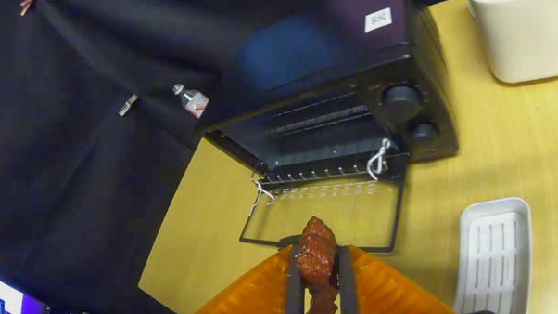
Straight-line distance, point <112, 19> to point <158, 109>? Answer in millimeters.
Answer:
Around 462 millimeters, point to point.
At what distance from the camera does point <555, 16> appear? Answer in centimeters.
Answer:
Somewhere near 19.2 centimeters.
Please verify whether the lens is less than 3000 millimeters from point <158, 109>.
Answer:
yep
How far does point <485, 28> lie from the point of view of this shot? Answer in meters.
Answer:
It's about 0.273 meters away.
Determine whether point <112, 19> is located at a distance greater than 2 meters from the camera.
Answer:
nope
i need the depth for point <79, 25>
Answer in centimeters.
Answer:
92.1 centimeters or so.
